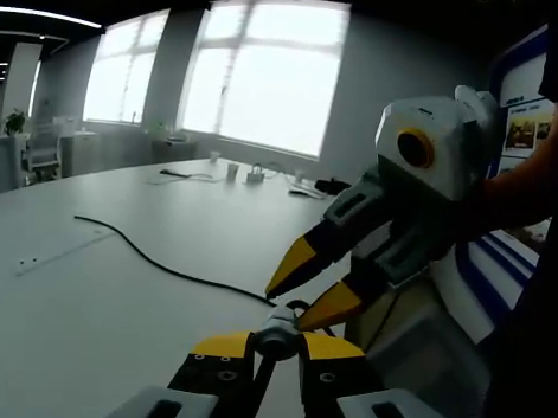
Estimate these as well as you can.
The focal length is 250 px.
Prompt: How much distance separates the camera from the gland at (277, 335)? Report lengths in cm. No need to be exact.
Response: Approximately 10cm.

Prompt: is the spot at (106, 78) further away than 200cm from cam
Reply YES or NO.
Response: YES.

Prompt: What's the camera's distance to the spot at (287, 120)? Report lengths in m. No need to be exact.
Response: That's 2.50m.

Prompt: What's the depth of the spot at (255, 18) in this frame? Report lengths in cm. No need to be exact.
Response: Close to 233cm.

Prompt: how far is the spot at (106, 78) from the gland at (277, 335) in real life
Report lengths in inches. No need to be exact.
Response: Best guess: 191in.

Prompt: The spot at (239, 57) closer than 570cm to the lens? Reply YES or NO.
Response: YES.

